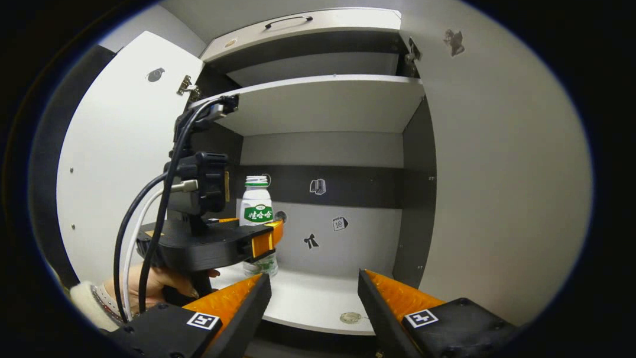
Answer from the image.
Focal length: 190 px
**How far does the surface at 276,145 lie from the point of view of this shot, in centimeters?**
53.8 centimeters

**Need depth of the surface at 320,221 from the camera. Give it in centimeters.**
47.9 centimeters

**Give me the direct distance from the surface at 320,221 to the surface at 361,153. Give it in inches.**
9.0 inches

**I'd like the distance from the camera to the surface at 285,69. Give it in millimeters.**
436 millimeters

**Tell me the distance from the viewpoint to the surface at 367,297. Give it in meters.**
0.107 meters

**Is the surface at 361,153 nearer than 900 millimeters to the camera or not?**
yes

